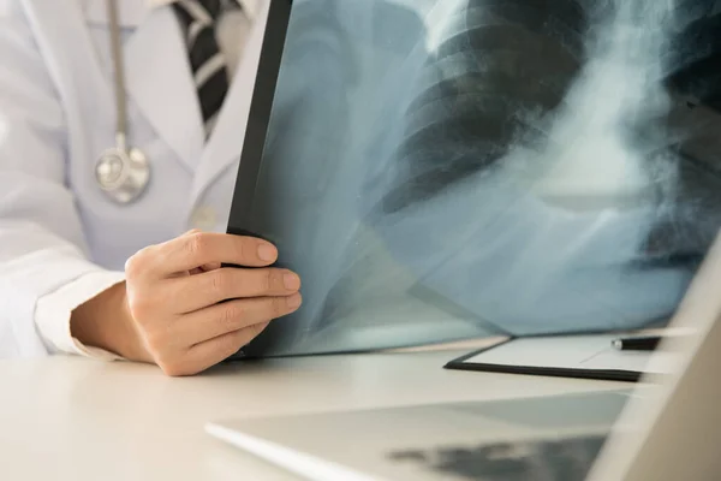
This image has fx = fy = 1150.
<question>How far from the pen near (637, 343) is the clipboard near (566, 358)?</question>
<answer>6.9 centimetres</answer>
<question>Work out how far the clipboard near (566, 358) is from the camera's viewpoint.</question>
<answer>104.2 centimetres.</answer>
